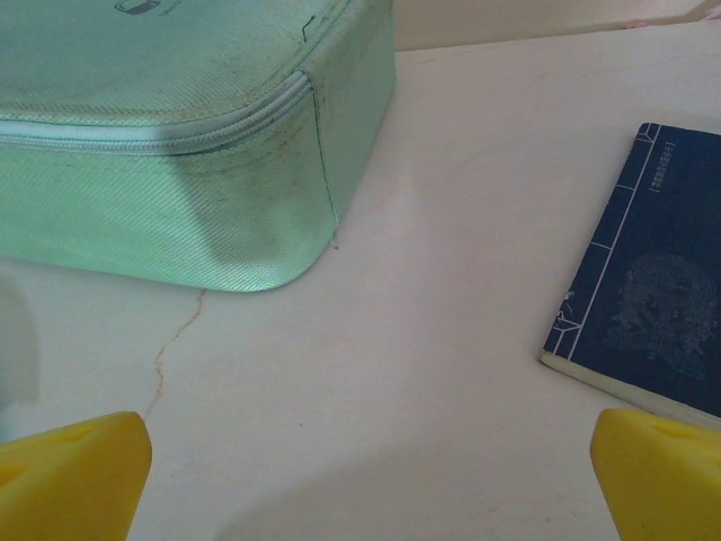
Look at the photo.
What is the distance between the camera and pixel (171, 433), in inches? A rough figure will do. 7 in or so.
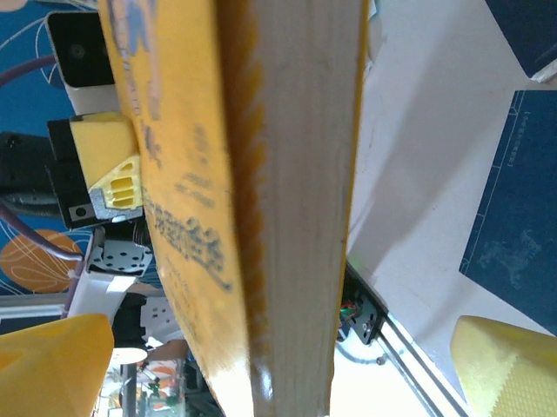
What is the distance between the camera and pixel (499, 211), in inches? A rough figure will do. 12 in or so.
